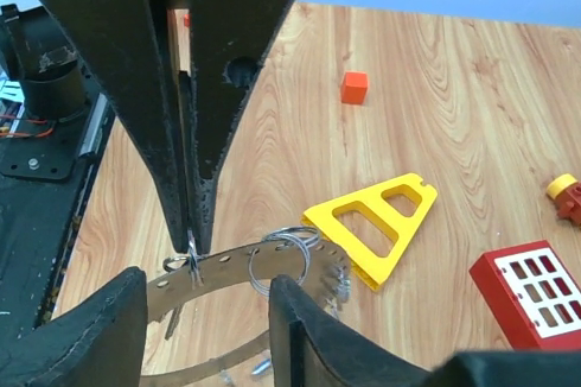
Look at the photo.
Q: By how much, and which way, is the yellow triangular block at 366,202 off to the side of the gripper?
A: right by 13.7 centimetres
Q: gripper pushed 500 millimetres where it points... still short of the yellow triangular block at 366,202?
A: no
